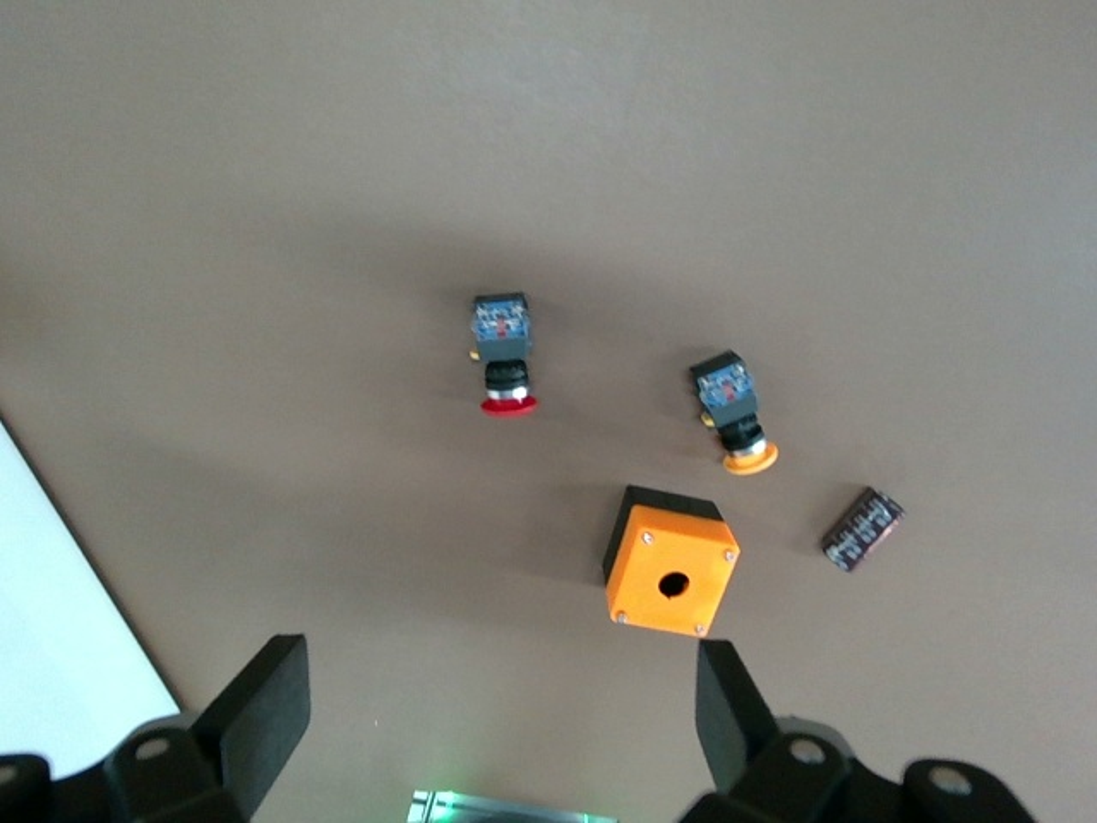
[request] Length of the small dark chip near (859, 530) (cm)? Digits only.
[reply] 6.4
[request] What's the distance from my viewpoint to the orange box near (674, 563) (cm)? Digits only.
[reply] 45.3
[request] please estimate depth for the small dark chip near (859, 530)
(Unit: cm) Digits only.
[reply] 49.6
